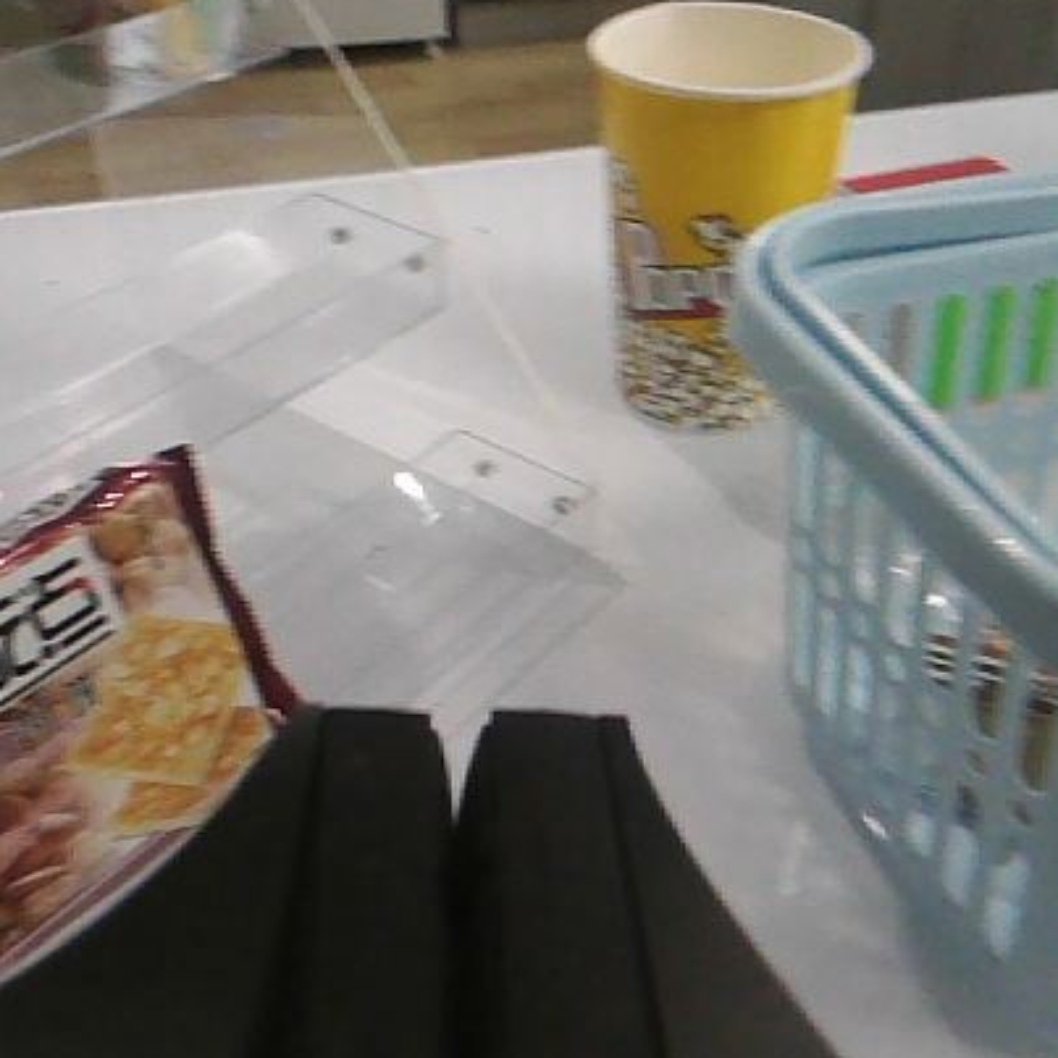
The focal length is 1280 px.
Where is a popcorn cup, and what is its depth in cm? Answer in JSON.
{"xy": [725, 95], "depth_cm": 52.2}
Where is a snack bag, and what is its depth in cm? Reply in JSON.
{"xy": [35, 715], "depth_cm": 38.5}
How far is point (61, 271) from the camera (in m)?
0.807
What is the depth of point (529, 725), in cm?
10.8
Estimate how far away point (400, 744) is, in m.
0.106
